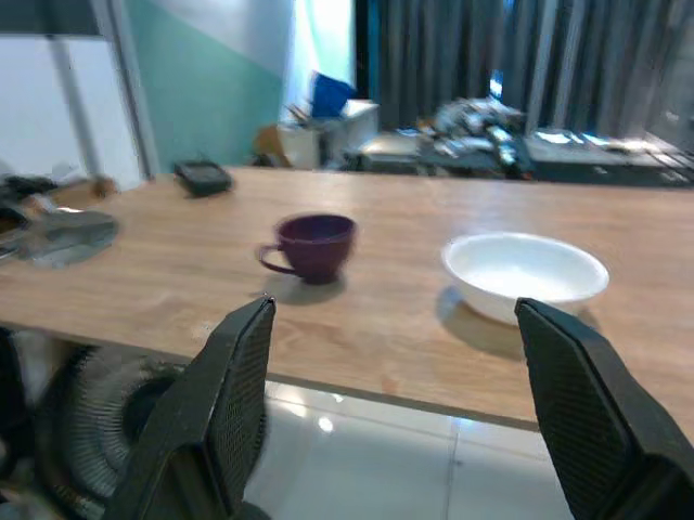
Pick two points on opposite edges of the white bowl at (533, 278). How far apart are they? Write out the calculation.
Real span: about 15.1 cm
Edges: (453, 278), (608, 278)
Span in pixels = 608 - 453 = 155 px
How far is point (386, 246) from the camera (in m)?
0.61
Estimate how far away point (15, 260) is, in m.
0.61
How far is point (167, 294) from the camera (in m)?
0.51
